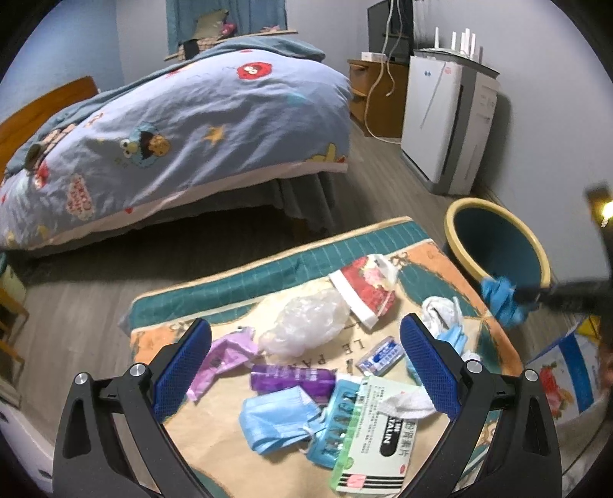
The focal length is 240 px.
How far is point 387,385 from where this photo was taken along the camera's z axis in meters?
0.202

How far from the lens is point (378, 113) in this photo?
1.187 meters

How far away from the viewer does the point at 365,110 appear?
1.203 meters

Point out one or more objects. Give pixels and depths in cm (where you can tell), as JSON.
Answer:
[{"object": "clear plastic bag", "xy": [307, 324]}, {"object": "green-white medicine box", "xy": [374, 429], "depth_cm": 17.2}, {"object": "blue face mask", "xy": [274, 421], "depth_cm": 18.5}, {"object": "purple tube", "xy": [293, 379], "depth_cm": 21.7}, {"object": "blue cartoon duvet", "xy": [172, 126], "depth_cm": 41.3}, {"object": "glove", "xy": [502, 301], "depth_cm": 18.1}]

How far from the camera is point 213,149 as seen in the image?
1.414 feet

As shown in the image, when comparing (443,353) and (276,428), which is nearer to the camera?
(443,353)

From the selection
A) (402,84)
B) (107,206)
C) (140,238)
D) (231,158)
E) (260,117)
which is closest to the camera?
(260,117)

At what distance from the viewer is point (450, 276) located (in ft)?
1.046

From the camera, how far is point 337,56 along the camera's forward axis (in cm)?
210.7

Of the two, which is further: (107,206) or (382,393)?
(107,206)

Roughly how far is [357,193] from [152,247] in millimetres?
798

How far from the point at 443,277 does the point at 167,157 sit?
60.6cm

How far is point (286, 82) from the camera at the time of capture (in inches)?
14.59

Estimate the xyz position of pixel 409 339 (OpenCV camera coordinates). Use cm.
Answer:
(4.9, 4.1, 10.0)

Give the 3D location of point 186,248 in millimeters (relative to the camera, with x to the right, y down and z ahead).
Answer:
(-401, -16, 714)

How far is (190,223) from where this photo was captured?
798mm

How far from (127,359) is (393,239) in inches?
27.88

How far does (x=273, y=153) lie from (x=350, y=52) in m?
2.836
